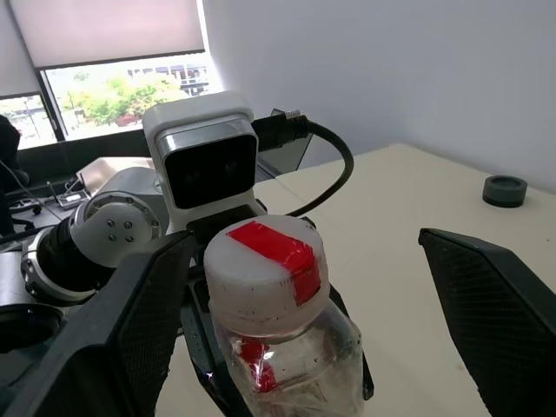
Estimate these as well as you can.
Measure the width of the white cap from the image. Roughly 3.5 centimeters.
